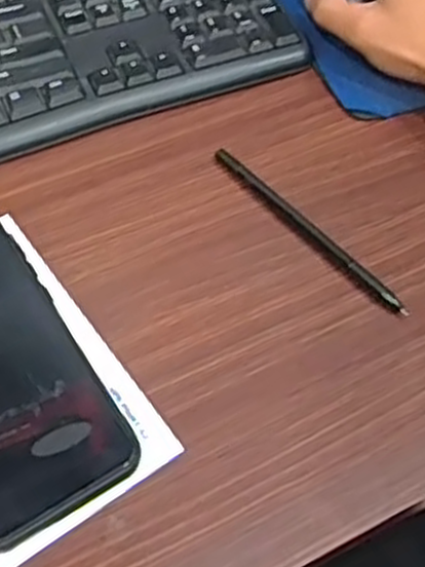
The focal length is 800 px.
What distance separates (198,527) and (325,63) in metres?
0.306

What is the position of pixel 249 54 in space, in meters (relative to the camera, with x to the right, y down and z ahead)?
(0.024, -0.144, 0.500)

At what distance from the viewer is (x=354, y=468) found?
0.381 meters

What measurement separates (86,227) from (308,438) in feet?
0.527

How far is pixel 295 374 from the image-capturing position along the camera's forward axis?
399mm

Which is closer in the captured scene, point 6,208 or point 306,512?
point 306,512

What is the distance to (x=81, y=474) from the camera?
34.8cm

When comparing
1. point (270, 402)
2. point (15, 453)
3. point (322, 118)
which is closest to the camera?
point (15, 453)

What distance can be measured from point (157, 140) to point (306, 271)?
0.118m

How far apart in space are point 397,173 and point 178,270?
150 millimetres

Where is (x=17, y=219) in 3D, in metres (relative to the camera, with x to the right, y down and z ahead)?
(-0.107, -0.035, 0.431)

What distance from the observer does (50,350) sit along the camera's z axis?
0.380 m

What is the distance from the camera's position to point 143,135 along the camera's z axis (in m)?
0.469

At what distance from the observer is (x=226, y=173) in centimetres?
46.5

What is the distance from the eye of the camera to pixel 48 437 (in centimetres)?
35.6

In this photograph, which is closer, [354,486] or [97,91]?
[354,486]

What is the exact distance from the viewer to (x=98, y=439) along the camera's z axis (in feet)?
1.171

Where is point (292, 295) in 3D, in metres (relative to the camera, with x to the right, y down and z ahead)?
(0.041, 0.006, 0.426)

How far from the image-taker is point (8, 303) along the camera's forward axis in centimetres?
39.0

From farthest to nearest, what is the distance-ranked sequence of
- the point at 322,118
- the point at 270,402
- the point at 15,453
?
the point at 322,118 > the point at 270,402 > the point at 15,453

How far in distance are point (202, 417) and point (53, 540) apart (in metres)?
0.086

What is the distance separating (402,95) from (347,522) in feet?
0.878

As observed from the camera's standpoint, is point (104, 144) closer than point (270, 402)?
No
